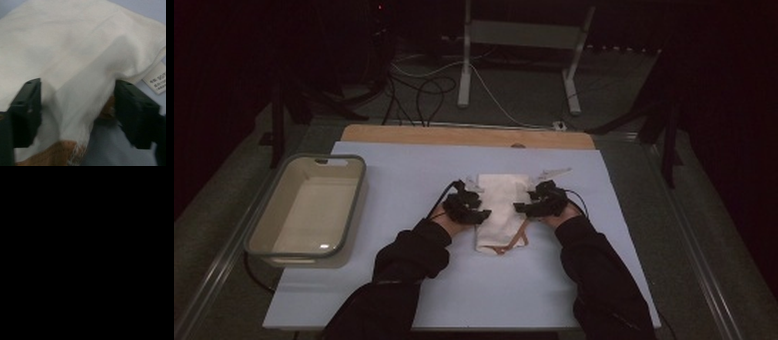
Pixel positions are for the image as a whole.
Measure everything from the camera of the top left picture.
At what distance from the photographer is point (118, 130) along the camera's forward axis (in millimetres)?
106

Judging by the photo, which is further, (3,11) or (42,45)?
(3,11)

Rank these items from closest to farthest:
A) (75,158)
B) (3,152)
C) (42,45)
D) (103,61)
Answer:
1. (3,152)
2. (75,158)
3. (103,61)
4. (42,45)

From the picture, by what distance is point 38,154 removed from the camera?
0.244ft

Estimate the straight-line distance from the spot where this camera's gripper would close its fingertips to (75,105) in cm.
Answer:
3.0

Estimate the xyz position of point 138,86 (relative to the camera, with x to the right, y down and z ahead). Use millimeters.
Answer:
(34, 2, 100)

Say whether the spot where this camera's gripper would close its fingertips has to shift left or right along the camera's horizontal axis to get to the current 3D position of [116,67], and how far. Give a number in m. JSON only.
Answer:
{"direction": "right", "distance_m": 0.027}

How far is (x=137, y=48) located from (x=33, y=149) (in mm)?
86

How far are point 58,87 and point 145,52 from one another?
0.191 ft

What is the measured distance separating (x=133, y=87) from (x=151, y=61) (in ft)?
0.077

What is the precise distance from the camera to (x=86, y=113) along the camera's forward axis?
8.2cm

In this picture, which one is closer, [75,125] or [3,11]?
[75,125]

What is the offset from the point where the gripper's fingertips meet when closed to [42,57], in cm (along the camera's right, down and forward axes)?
(-2.5, -2.9, 0.4)

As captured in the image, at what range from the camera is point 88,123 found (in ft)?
0.267

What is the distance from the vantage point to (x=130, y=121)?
0.253ft

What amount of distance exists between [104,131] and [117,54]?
0.172 feet

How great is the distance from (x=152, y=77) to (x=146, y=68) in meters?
0.020

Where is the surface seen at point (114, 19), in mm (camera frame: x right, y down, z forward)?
(25, -52, 126)

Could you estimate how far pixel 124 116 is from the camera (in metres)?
0.081

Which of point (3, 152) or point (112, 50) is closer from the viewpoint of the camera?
point (3, 152)

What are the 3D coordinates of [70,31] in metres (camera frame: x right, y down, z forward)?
(-0.011, -0.044, 0.129)

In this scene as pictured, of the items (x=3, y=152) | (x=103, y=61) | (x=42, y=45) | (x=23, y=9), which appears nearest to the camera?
(x=3, y=152)

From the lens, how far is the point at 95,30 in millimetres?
130

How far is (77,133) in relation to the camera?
7.7 centimetres

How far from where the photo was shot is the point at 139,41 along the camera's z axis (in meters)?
0.103

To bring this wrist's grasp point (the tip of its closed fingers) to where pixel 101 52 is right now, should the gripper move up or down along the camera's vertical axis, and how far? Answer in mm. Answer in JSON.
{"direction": "up", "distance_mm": 29}

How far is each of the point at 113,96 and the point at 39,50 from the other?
69 millimetres
